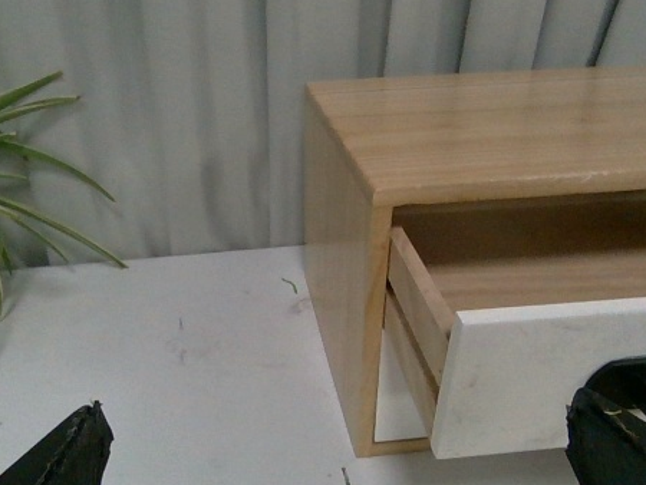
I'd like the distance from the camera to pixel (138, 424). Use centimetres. Estimated at 42.6 cm.
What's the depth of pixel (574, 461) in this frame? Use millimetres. 102 mm.
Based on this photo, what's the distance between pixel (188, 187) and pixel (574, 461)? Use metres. approx 0.560 m
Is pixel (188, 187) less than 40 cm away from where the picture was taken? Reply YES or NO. NO.
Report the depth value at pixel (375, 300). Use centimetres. 34.0 cm.
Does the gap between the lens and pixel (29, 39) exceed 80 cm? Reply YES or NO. NO.
